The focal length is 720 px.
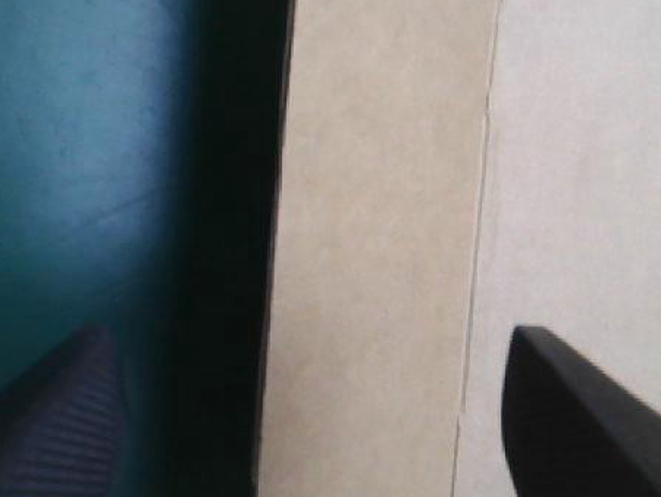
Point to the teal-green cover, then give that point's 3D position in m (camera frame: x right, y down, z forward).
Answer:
(25, 136), at (-0.076, -0.028, 0.178)

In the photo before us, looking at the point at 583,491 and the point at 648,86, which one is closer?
the point at 583,491

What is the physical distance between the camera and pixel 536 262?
0.251m

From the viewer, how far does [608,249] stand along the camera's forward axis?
0.871ft

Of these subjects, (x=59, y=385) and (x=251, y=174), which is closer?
(x=59, y=385)

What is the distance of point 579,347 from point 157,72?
0.564 ft

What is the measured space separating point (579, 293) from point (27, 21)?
0.197 meters

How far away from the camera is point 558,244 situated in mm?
255

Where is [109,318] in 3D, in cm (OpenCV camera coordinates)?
(-5.7, 1.8, 18.8)

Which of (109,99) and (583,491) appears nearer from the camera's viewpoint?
(583,491)

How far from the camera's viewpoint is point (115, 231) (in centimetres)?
18.8

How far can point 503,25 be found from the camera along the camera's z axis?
23.8cm

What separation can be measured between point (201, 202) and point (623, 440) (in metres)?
0.135

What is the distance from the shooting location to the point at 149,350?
193 millimetres

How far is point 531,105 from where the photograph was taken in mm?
246

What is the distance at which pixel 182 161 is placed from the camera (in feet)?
0.637

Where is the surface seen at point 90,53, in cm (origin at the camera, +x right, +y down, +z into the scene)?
(-6.2, -5.0, 18.3)

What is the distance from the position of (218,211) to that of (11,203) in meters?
0.052
